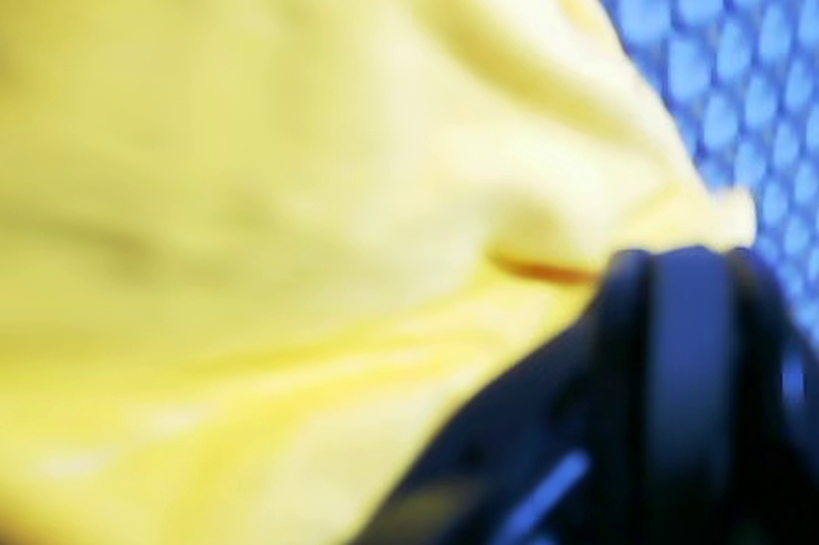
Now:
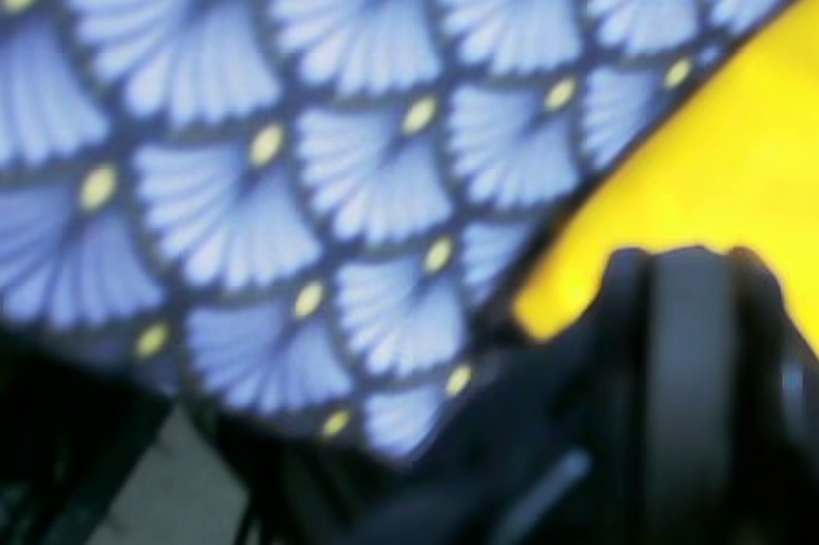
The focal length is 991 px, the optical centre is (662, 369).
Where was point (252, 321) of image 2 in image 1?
out of view
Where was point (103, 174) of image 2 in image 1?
out of view
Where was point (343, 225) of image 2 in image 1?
out of view
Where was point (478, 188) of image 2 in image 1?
out of view
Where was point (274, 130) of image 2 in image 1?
out of view
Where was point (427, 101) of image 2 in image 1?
out of view
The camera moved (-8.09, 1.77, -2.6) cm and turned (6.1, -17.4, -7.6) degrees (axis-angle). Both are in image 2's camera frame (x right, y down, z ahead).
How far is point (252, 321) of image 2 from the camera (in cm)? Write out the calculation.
In image 1: out of view, so can't triangulate
Depth ≈ 17.4 cm
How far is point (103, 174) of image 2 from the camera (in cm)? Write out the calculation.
In image 1: out of view, so can't triangulate
Depth ≈ 15.0 cm
